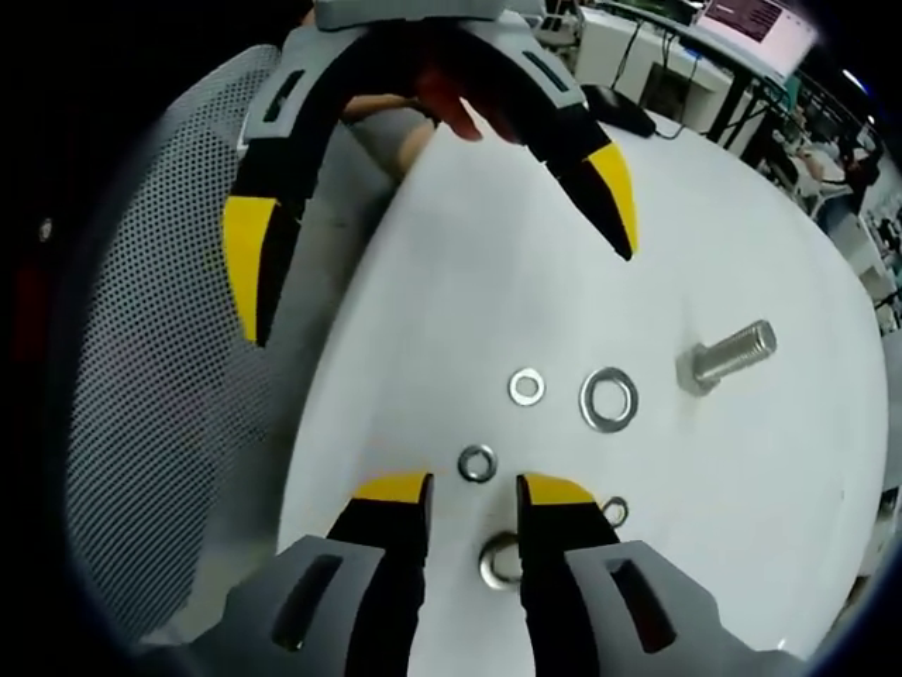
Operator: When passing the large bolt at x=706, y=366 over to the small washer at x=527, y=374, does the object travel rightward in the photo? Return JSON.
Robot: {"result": "no"}
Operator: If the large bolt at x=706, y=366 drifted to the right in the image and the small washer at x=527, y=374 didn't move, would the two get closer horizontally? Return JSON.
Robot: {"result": "no"}
